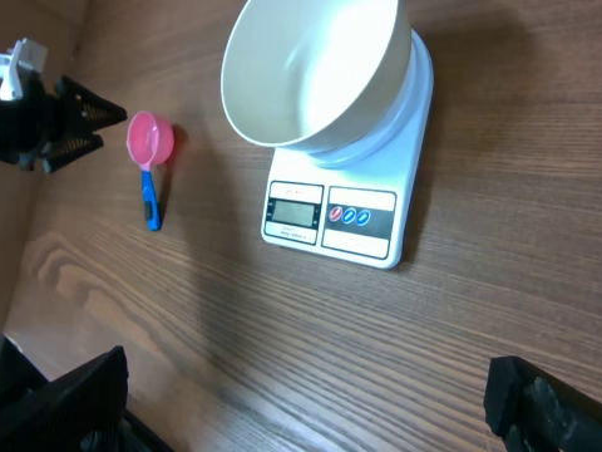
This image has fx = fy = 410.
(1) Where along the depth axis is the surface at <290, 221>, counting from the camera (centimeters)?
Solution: 39.2 cm.
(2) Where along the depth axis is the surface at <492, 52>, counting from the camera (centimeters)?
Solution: 31.6 cm.
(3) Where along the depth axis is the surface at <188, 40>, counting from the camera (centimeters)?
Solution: 60.5 cm.
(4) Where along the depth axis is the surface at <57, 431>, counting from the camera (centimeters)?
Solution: 7.1 cm.
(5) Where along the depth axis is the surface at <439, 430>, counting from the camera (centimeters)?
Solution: 29.2 cm.
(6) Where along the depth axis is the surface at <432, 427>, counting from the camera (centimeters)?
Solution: 29.5 cm.
